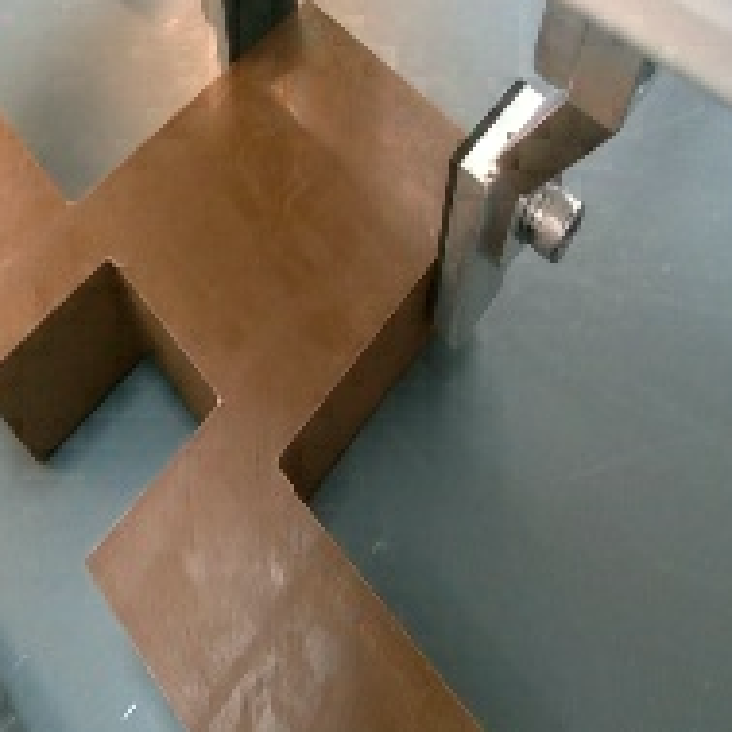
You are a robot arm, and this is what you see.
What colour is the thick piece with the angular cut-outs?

It is brown.

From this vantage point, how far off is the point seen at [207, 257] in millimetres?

About 130 mm.

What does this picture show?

A close view of a thick, flat piece with angular cut-outs, with metal gripper parts next to it above a smooth surface.

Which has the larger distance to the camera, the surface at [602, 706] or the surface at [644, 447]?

The surface at [644, 447].

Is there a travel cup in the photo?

No, there is no travel cup in the photo.

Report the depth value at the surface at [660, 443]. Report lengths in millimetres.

About 147 mm.

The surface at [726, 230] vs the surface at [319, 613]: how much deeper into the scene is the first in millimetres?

About 66 mm.

